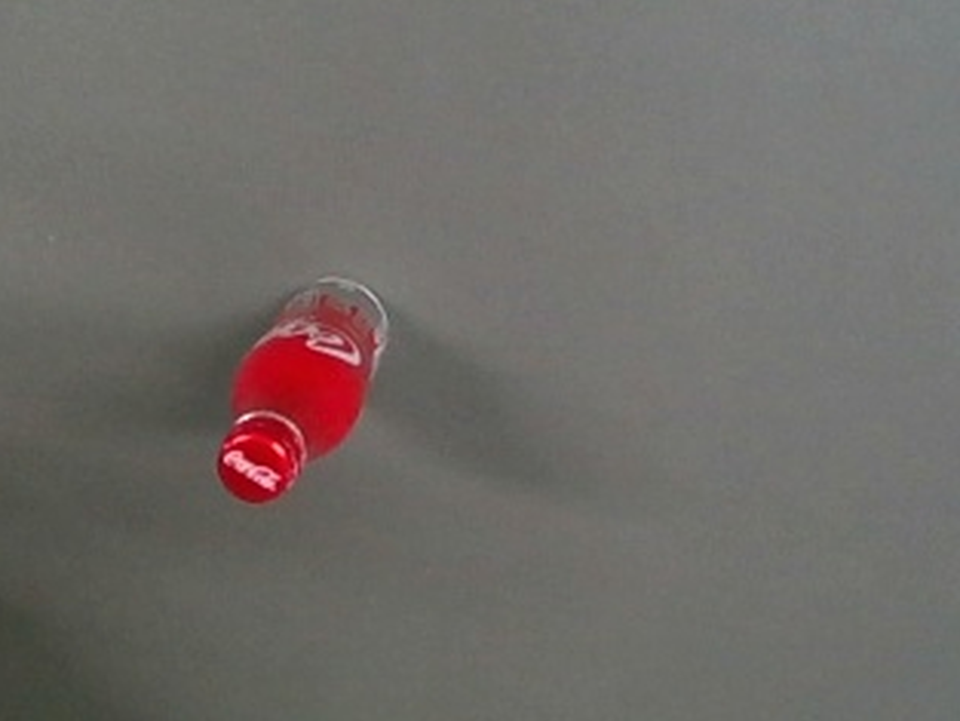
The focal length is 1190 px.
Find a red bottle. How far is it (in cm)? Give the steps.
Location: (308, 372)
Edge pixels: (242, 362), (355, 419)
Size in pixels = sqrt((355 - 242)^2 + (419 - 362)^2) = 127 px
True size ≈ 5.0 cm
Distance from the camera = focal length * true size / size in pixels = 1190 * 5.0 / 127 = 46.9 cm
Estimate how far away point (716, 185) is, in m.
0.560
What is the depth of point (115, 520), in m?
0.625
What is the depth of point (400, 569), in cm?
62.5
